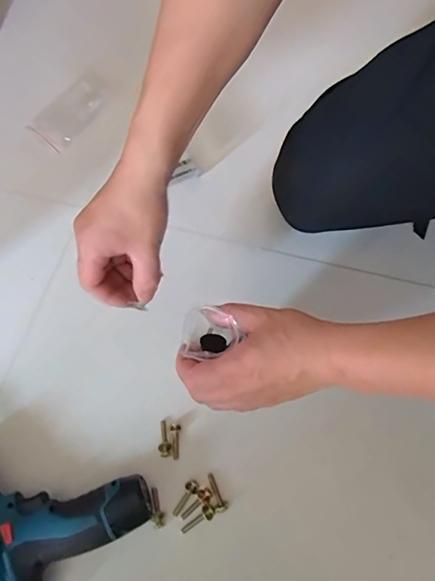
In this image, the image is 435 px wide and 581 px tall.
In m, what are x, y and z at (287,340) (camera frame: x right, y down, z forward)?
(0.055, 0.039, 0.344)

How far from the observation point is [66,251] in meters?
0.566

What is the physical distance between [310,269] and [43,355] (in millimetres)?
341

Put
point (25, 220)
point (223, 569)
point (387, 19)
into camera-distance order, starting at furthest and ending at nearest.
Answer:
point (387, 19) > point (25, 220) > point (223, 569)

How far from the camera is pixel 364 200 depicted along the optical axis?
18.22 inches

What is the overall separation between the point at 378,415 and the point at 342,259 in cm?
19.5

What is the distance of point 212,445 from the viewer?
1.526 ft

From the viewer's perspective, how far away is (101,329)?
1.780 ft

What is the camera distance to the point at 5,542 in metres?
0.394

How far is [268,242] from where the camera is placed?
1.865ft

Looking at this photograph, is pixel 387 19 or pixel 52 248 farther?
pixel 387 19

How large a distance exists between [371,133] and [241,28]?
0.167m

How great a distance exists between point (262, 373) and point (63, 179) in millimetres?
437

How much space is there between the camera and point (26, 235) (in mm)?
578

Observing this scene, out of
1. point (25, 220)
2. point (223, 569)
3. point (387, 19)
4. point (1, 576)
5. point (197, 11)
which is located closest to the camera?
point (197, 11)

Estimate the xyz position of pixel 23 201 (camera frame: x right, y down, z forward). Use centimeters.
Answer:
(-26.8, -12.3, 60.5)

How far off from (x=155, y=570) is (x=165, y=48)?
472 millimetres

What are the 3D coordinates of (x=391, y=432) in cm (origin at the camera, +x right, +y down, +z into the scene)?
(18.0, 14.6, 45.2)

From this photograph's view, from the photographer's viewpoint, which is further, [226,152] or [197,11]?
[226,152]

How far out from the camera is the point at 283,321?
0.354m

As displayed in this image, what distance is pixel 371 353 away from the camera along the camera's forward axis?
308mm

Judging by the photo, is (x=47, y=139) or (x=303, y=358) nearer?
(x=303, y=358)

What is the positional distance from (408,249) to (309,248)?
0.120m
